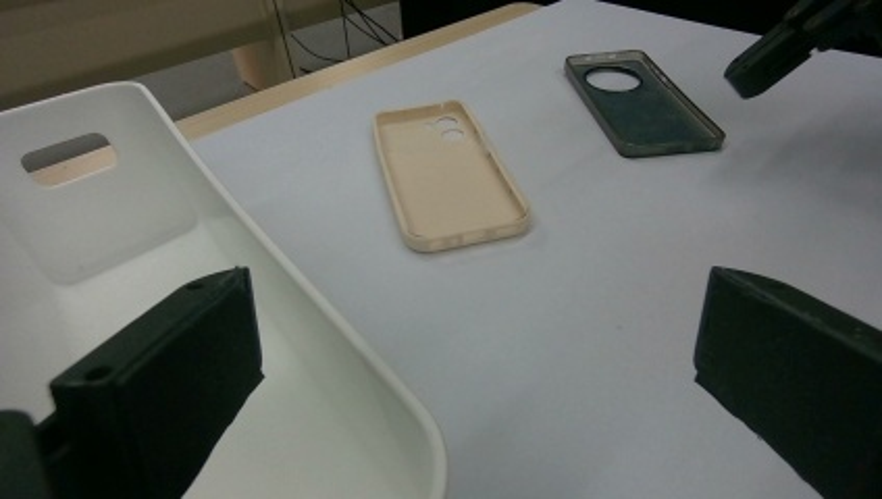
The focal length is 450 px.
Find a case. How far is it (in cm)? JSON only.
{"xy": [460, 206], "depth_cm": 30.2}
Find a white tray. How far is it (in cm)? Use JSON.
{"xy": [111, 235], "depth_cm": 27.0}
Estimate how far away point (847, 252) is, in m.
0.260
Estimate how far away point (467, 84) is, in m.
0.442
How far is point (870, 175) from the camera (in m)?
0.312
